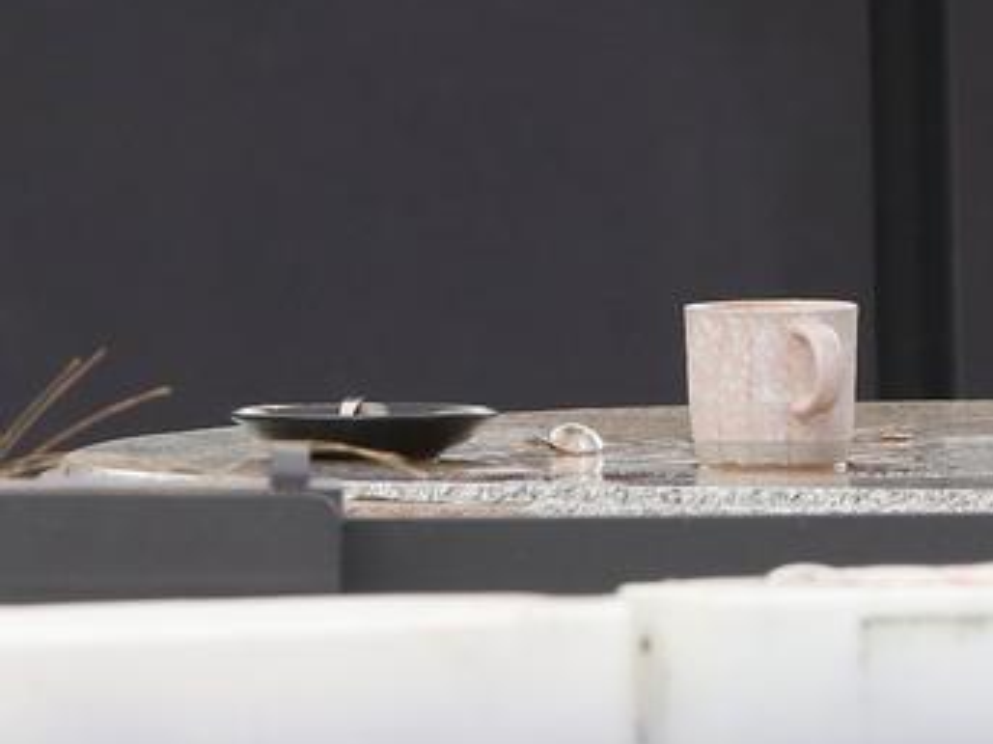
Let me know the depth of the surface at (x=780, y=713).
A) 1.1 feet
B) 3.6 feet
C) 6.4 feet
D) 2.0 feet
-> C
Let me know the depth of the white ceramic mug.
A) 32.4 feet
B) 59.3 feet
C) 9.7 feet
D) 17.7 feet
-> C
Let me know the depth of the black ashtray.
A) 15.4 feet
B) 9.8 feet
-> B
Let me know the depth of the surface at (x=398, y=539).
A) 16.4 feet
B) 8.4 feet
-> B
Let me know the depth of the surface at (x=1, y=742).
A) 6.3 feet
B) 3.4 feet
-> A
